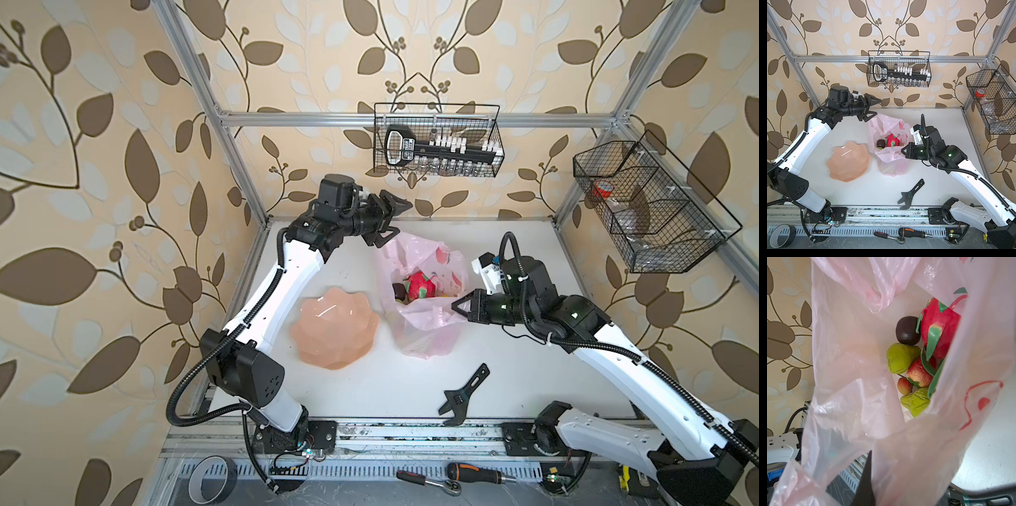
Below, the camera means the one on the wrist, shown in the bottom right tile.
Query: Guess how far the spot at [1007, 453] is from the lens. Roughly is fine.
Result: 0.26 metres
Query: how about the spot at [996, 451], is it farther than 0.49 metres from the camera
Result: no
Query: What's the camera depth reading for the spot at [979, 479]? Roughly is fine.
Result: 0.28 metres
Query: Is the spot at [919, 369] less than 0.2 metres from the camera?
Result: no
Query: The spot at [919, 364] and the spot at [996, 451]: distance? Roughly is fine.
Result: 0.19 metres
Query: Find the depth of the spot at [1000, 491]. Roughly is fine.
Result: 0.26 metres
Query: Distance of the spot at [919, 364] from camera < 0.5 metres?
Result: yes
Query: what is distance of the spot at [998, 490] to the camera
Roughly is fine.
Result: 0.26 metres
